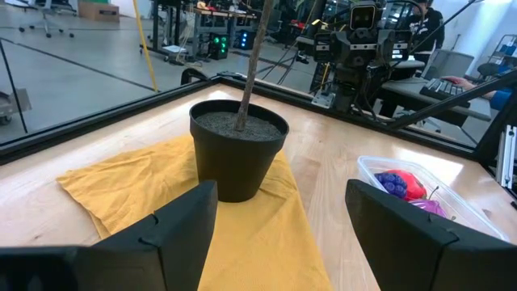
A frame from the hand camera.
**Question:** Estimate how far the black pot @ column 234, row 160 sits to the left or right of the gripper tips. Answer in millimetres.
**Answer:** 39 to the left

**Question:** Tell me how much farther the gripper must advance to line up with the black pot. Answer in millimetres.
**Answer:** 162

